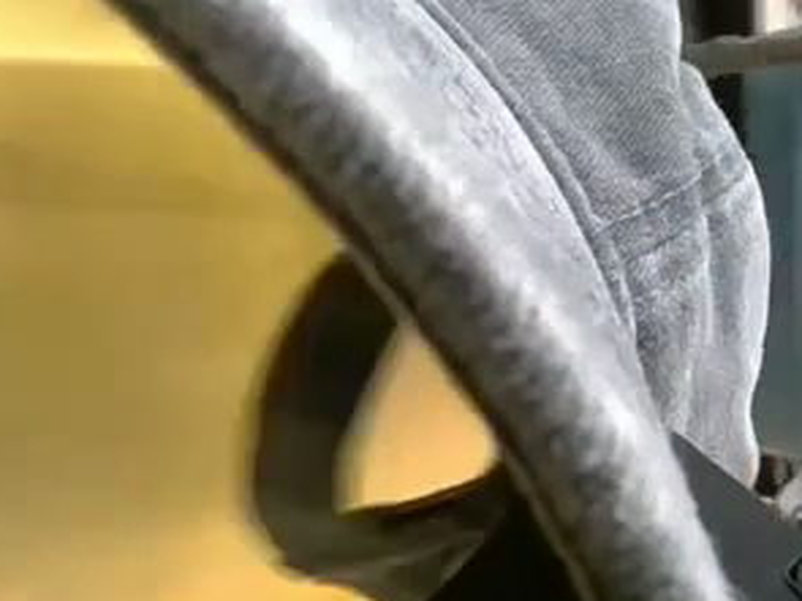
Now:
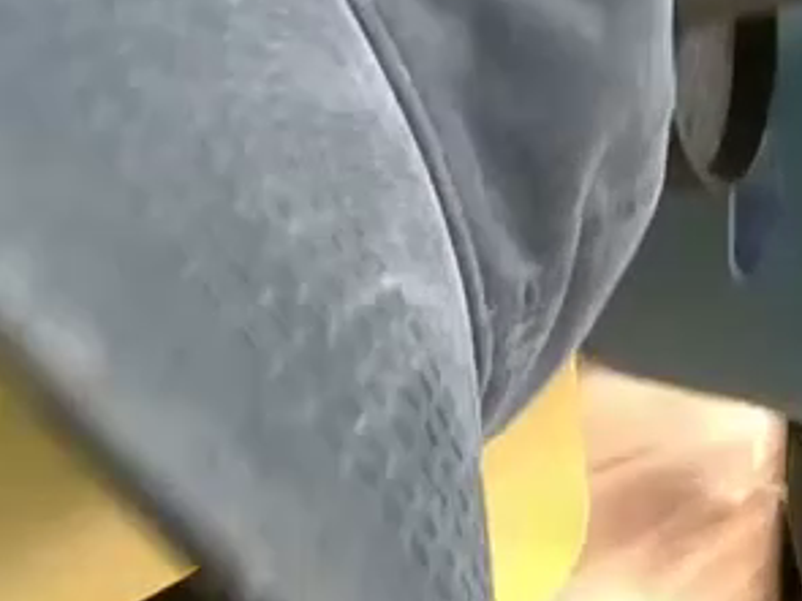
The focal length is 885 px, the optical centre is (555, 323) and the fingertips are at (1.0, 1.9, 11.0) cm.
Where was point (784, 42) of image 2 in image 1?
[749, 88]
